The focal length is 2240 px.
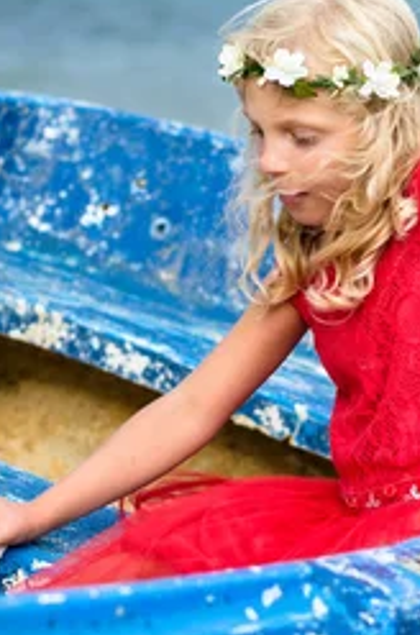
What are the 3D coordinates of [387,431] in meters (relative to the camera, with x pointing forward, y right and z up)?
(3.01, 0.24, -0.15)

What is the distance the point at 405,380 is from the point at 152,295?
5.28 feet

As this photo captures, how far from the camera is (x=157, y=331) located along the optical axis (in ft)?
13.5

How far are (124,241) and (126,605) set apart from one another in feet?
8.75

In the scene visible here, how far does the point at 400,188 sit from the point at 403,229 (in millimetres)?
54

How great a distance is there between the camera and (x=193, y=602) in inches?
84.4

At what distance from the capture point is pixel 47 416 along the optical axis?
4420 mm

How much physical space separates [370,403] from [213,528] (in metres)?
0.28

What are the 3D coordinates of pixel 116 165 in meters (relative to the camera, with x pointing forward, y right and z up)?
(4.84, -0.20, 0.33)

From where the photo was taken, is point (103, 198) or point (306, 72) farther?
point (103, 198)

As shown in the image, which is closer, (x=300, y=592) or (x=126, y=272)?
(x=300, y=592)

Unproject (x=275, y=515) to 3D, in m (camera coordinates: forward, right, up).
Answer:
(3.01, 0.09, -0.27)

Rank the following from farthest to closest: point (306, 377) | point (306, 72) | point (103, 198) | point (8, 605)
1. point (103, 198)
2. point (306, 377)
3. point (306, 72)
4. point (8, 605)

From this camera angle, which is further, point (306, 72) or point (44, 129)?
point (44, 129)

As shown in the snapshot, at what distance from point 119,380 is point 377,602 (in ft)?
7.00

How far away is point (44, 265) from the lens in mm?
4627

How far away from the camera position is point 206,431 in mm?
3121

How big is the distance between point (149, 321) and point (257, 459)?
35cm

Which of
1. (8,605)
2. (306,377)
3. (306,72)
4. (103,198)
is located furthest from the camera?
(103,198)

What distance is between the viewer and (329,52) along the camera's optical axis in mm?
2891

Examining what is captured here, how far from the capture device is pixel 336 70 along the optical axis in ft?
9.45

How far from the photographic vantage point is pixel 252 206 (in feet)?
9.99

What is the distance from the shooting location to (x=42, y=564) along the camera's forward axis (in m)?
2.88
